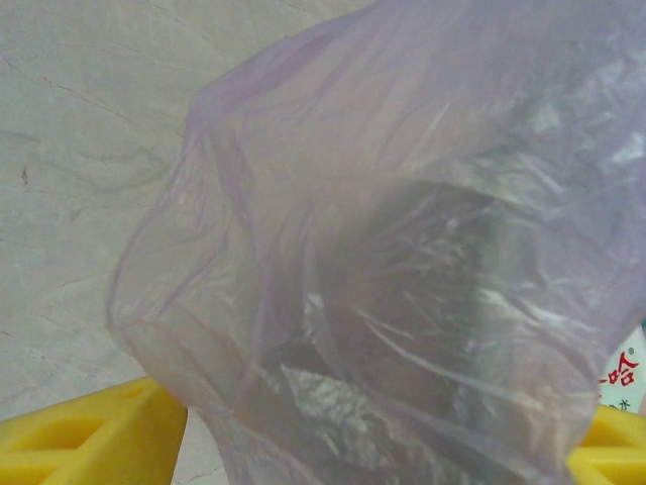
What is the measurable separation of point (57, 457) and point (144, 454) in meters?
0.018

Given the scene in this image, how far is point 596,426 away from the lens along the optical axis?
2.58 inches

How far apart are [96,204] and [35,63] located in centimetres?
11.9

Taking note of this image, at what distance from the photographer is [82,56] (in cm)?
31.3

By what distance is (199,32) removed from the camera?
0.359m

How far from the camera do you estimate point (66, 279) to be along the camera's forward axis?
10.81 inches

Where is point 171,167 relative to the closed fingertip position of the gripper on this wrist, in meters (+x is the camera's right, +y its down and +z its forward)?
(-0.120, -0.098, 0.229)

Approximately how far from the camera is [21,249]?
0.880ft

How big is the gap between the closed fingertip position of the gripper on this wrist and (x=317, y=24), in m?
0.421

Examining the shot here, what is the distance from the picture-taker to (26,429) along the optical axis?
65 mm

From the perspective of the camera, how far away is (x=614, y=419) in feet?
0.219

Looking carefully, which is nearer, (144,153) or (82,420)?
(82,420)

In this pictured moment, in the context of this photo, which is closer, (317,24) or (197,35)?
(197,35)

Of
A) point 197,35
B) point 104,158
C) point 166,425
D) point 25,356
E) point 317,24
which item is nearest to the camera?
point 166,425

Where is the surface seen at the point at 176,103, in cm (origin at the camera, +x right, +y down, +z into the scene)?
(-12.0, -11.9, 33.6)

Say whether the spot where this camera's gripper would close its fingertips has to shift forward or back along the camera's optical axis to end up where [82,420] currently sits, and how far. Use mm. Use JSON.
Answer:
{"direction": "back", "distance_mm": 23}

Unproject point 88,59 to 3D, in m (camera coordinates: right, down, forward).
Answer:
(-0.183, -0.148, 0.314)

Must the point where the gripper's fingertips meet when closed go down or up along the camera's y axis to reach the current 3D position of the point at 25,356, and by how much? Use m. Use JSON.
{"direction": "down", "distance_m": 0.038}

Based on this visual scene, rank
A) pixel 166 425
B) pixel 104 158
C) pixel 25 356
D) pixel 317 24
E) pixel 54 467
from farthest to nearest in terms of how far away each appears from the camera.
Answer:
pixel 317 24 → pixel 104 158 → pixel 25 356 → pixel 166 425 → pixel 54 467

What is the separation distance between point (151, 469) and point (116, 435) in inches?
0.68

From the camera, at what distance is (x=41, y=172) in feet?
0.930

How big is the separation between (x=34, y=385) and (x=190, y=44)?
29.6 cm

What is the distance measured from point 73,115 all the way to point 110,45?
7.1cm

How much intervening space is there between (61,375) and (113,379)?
0.032 meters

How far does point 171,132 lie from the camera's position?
1.077ft

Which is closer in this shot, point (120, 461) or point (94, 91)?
point (120, 461)

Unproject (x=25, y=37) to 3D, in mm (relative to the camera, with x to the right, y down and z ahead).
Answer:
(-222, -157, 299)
